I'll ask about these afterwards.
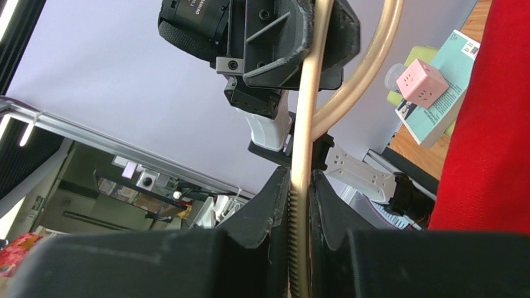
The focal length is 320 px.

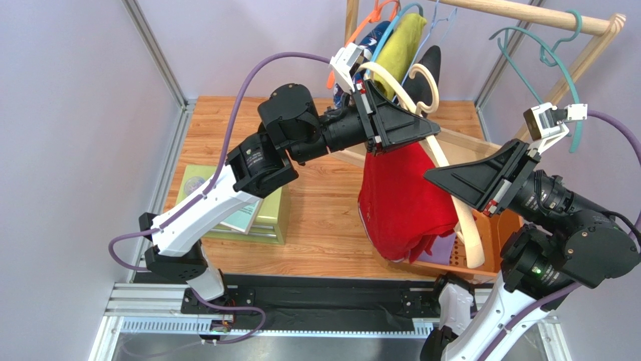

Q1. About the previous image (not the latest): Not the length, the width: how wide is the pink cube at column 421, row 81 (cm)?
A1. 8.0 centimetres.

